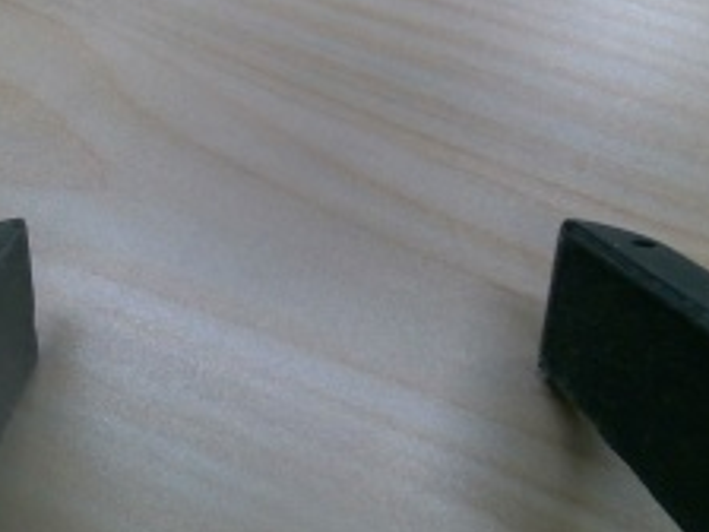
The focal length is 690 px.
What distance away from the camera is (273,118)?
12.6 cm

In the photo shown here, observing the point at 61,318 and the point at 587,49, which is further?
the point at 587,49

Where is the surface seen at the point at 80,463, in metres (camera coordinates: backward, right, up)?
(-0.095, -0.039, -0.029)

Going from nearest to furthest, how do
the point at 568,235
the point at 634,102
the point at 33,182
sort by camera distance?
the point at 568,235, the point at 33,182, the point at 634,102

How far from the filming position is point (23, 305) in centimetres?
8.4

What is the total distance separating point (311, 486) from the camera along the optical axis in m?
0.100

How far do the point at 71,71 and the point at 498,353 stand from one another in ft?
0.301

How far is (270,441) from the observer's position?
0.333ft

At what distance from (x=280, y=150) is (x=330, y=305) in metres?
0.031

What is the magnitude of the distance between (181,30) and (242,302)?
0.060 metres

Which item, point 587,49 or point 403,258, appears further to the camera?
point 587,49

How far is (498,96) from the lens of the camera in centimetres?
13.6

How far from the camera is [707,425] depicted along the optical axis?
0.243ft

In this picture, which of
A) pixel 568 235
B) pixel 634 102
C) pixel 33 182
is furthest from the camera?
pixel 634 102

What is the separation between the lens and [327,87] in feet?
0.429

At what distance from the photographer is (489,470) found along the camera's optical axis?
0.345 feet

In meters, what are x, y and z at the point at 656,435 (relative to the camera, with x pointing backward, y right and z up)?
(-0.080, 0.031, -0.018)

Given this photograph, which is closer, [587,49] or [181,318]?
[181,318]

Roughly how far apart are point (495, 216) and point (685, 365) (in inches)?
2.06

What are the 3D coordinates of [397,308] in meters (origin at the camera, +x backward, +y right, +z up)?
(-0.114, 0.006, -0.007)

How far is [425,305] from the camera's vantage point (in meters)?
0.115

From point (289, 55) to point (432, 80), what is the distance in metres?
0.028

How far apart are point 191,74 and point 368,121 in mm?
35
